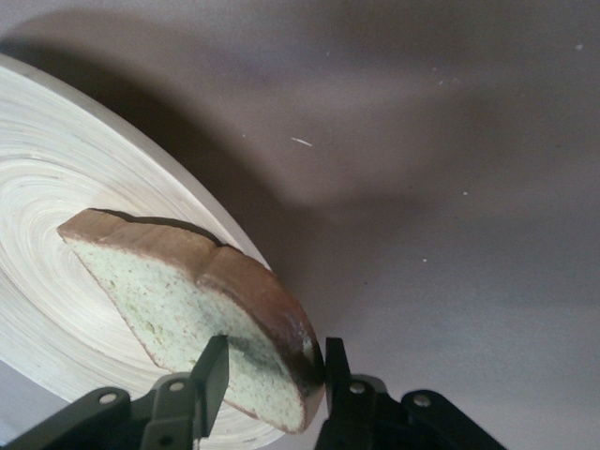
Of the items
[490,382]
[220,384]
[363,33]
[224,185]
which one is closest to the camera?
[363,33]

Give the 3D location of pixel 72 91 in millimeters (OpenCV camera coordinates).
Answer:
(-81, -48, 126)

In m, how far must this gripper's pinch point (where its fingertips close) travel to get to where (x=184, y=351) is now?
0.06

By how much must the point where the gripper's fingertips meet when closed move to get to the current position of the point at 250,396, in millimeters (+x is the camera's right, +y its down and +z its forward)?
(-14, 22, 11)

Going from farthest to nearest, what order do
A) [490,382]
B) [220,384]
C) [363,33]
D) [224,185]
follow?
[490,382] > [224,185] > [220,384] > [363,33]

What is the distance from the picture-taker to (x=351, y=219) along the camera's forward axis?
17.0 cm

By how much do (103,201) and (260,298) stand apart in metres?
0.11

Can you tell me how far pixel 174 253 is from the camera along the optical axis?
0.476 feet

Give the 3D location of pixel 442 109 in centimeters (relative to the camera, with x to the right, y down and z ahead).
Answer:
(5.1, -4.3, 13.2)

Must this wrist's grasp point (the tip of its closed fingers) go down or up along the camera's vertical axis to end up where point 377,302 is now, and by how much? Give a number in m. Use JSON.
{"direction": "up", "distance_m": 0.019}

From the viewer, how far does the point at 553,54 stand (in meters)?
0.11

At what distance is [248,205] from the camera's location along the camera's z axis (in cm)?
18.5

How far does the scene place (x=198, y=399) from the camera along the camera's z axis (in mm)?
117

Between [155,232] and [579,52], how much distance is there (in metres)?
0.17

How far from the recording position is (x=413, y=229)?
163mm

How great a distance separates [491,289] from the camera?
16.8cm

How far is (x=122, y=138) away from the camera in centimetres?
12.6

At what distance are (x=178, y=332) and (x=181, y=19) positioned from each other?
0.468 feet

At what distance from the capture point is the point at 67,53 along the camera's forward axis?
167 mm

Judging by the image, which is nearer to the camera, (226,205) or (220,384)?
(220,384)

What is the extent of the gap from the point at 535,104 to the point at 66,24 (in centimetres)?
19.4

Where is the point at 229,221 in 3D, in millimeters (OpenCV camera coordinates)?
(-28, -2, 140)

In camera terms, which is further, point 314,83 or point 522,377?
point 522,377

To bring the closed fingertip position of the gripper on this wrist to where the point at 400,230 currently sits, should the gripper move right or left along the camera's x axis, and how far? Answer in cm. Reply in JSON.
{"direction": "right", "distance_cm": 5.6}

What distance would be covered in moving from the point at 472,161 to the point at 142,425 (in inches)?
5.66

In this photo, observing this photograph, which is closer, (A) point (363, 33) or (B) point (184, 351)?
(A) point (363, 33)

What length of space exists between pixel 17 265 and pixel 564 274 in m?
0.34
